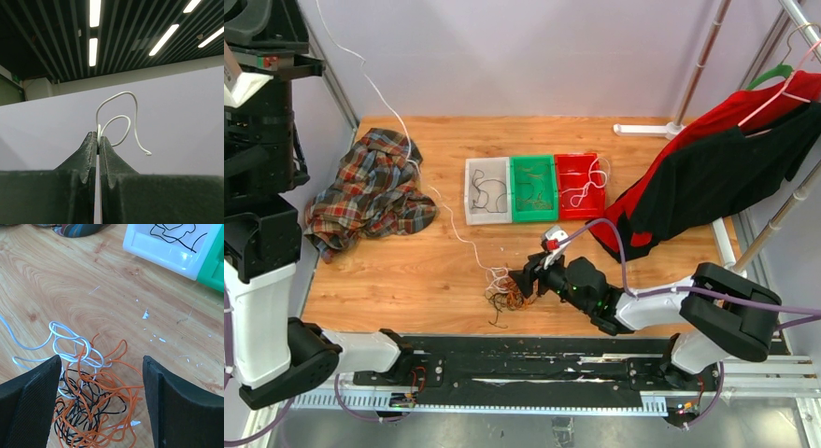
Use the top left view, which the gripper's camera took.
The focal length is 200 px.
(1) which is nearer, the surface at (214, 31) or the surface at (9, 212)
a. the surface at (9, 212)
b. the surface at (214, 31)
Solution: a.
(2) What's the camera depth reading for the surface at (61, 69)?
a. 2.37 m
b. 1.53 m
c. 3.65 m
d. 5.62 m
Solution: c.
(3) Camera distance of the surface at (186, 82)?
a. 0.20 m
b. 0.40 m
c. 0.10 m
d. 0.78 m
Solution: d.
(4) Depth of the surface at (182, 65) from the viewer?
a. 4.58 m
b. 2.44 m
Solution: a.
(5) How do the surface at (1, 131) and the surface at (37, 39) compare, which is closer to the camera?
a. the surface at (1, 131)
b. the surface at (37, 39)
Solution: a.
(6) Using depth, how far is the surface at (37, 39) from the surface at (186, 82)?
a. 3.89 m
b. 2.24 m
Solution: b.
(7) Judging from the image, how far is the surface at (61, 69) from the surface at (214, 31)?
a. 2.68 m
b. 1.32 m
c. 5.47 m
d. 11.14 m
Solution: a.
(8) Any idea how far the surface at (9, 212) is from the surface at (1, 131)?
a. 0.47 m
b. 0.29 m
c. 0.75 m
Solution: c.
